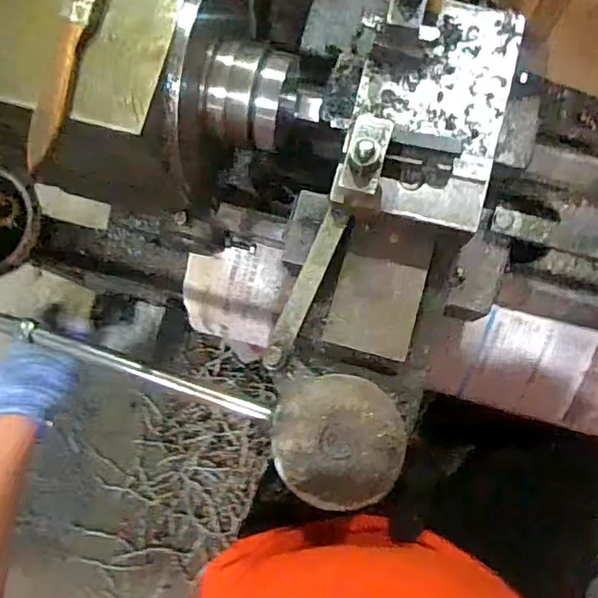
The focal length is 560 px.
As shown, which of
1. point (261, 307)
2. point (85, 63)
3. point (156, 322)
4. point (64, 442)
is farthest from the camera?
point (64, 442)

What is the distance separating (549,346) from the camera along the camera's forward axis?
1.824ft

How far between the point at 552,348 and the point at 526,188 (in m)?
0.16

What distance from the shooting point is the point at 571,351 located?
0.55m

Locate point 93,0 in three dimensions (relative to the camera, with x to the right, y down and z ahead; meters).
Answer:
(-0.123, -0.178, 0.342)

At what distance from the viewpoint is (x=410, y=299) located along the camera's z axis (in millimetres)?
447

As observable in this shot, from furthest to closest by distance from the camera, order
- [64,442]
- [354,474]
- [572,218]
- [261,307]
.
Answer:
[64,442] → [261,307] → [572,218] → [354,474]

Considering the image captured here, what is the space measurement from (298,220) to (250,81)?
5.31 inches

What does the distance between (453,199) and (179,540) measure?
1110 millimetres

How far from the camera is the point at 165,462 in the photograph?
129.3 centimetres

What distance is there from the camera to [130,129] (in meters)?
0.33

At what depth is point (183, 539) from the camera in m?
1.25

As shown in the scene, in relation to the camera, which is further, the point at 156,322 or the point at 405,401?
the point at 156,322

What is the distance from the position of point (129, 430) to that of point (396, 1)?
44.70 inches

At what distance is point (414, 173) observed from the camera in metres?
0.42

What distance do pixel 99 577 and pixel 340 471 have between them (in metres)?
1.07

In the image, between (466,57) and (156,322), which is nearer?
(466,57)

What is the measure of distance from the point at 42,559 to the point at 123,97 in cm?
124.7

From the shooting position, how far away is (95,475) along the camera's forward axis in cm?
128.4

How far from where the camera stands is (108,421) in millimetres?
1299

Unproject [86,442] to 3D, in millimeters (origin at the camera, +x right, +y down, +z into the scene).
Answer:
(-487, 330, 1288)

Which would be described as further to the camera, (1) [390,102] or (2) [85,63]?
(1) [390,102]

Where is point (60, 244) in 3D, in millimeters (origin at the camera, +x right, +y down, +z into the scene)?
(-270, -61, 644)
